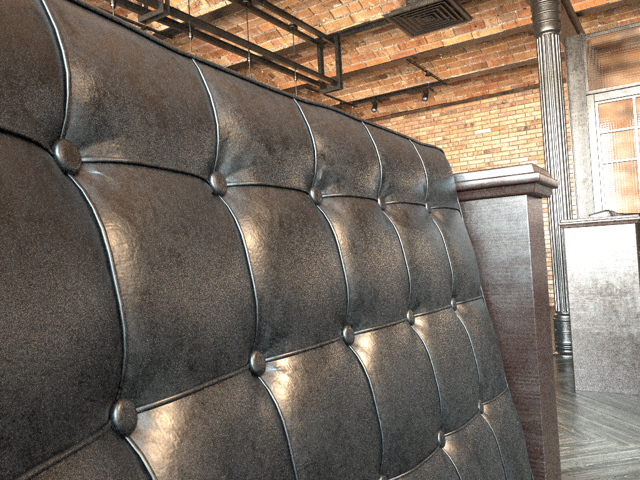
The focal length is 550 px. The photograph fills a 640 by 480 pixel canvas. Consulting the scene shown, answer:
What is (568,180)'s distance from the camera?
16.1 ft

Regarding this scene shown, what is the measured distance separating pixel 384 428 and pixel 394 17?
485 cm

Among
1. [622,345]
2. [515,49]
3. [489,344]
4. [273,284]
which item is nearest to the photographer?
[273,284]

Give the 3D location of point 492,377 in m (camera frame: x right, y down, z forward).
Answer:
(0.30, 0.24, 0.97)

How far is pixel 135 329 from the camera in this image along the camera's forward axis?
364 mm

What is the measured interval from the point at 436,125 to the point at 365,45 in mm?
3268

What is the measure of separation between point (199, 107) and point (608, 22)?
25.0 feet

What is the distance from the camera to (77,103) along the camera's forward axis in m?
0.38

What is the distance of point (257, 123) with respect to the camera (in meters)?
0.58

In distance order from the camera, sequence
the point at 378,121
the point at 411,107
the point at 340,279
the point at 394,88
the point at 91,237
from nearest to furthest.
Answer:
1. the point at 91,237
2. the point at 340,279
3. the point at 394,88
4. the point at 411,107
5. the point at 378,121

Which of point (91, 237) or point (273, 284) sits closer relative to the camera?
point (91, 237)

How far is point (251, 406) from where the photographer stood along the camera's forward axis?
46cm

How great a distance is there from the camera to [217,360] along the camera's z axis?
44 cm

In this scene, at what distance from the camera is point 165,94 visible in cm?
47

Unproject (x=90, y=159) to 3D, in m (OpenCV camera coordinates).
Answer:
(-0.16, -0.06, 0.39)

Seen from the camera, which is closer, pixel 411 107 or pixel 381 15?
pixel 381 15

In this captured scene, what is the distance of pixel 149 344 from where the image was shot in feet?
1.22

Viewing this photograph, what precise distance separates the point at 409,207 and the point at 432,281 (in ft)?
0.40

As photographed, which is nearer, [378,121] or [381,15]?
[381,15]

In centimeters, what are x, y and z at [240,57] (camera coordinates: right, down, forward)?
(-99, -227, 690)

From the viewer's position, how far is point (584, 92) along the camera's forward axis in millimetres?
5539

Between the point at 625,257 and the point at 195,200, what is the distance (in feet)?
12.3

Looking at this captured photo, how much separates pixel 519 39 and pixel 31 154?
786cm
